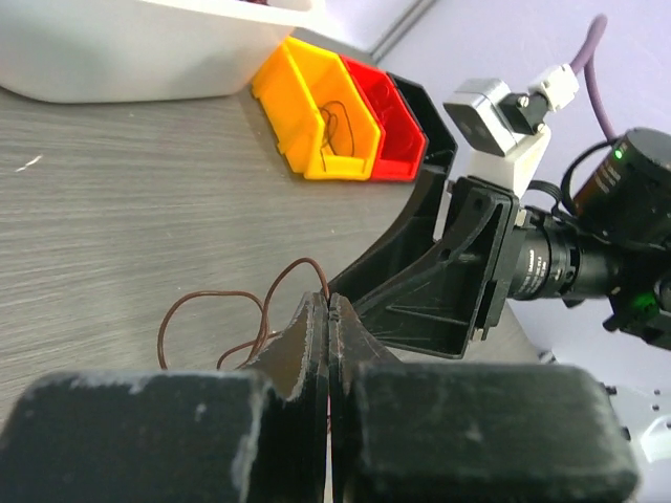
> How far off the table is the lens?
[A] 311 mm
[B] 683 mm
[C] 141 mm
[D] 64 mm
A
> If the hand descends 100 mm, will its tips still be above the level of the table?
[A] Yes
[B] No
A
